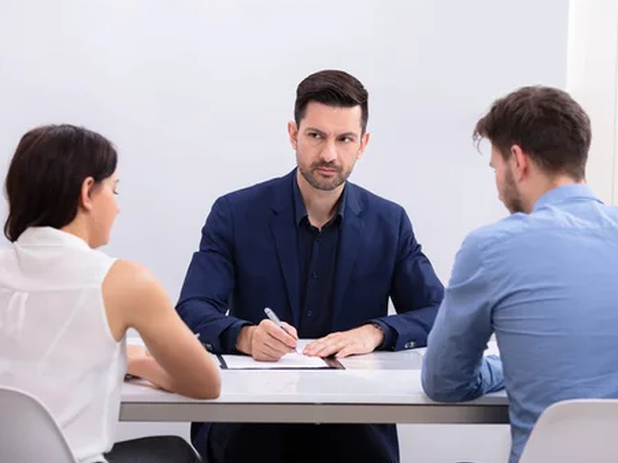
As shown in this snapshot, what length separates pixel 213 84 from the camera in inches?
165

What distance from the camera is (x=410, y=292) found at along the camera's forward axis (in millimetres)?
3303

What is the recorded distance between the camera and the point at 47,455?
6.65ft

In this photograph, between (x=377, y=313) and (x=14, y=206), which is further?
(x=377, y=313)

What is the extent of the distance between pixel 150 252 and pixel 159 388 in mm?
1877

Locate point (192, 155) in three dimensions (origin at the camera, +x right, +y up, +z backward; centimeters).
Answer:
(-44, 28, -422)

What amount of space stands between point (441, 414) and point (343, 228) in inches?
40.2

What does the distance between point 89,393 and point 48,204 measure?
1.27 ft

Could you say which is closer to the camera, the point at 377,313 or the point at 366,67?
the point at 377,313

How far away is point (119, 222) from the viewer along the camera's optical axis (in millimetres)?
4238

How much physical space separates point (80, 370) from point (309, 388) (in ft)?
1.68

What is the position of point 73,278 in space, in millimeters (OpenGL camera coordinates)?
(-451, -91, -2158)

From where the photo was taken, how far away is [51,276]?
7.12 ft

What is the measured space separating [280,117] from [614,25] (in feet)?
4.41

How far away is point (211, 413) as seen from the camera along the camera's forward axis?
91.0 inches

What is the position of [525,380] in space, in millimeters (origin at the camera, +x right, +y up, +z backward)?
(428, -294, -2214)

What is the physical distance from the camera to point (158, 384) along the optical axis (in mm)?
2388

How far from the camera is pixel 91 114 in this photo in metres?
4.18

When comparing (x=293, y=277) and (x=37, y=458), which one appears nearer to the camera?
(x=37, y=458)

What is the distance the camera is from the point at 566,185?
2.37 meters

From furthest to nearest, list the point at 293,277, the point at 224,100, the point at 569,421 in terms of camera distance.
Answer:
1. the point at 224,100
2. the point at 293,277
3. the point at 569,421

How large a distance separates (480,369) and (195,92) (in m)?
2.15

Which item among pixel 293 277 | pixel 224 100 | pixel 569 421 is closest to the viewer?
pixel 569 421
